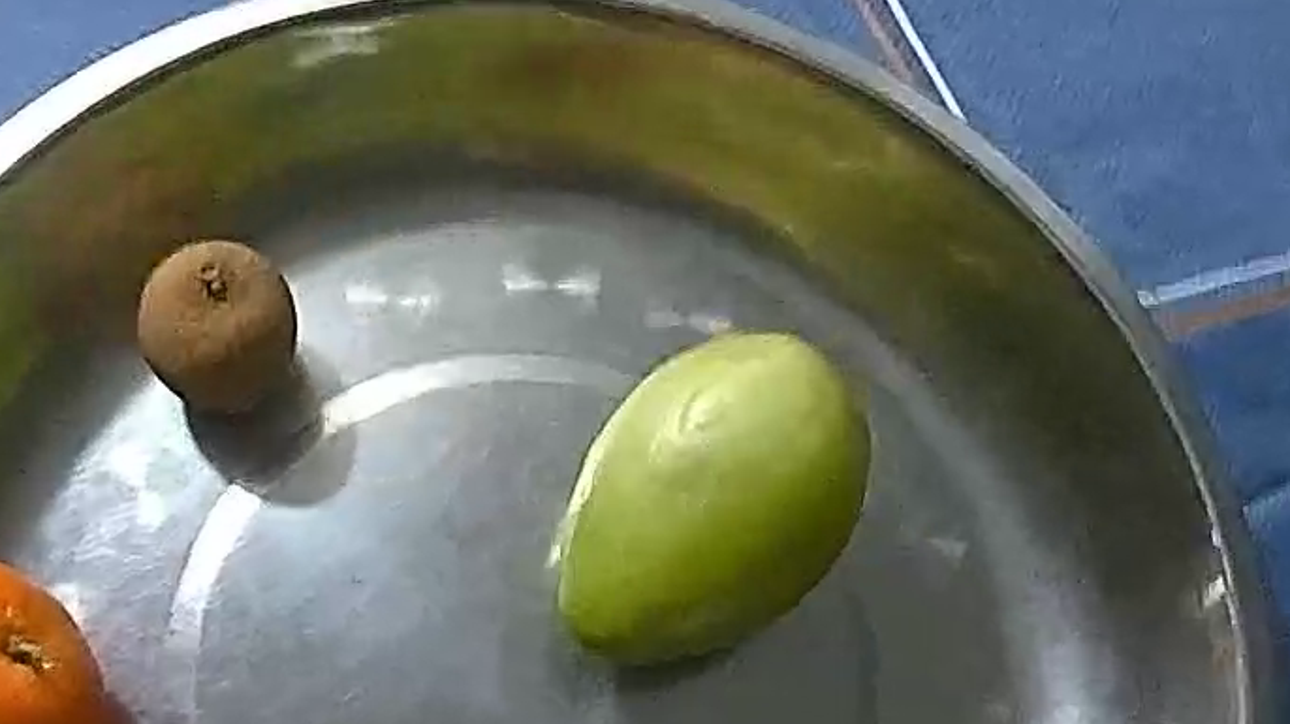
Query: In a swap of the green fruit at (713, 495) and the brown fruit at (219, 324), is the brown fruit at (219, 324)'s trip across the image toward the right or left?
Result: right
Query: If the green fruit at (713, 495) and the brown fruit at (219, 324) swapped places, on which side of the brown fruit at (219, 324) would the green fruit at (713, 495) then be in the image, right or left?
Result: left
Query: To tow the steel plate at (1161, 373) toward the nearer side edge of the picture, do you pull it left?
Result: no
